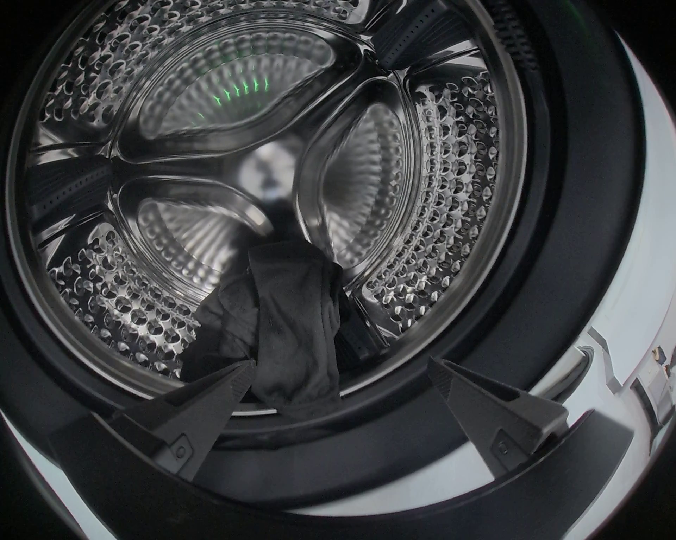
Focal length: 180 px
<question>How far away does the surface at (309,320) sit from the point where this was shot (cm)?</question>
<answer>It's about 13.1 centimeters away.</answer>
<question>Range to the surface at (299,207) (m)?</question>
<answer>That's 0.251 meters.</answer>
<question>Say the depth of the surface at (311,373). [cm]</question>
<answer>Roughly 11.4 centimeters.</answer>
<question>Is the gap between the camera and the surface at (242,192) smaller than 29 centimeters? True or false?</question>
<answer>True.</answer>
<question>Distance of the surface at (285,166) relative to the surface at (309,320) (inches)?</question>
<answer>approx 7.8 inches</answer>
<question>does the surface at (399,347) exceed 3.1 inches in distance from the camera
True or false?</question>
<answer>True.</answer>
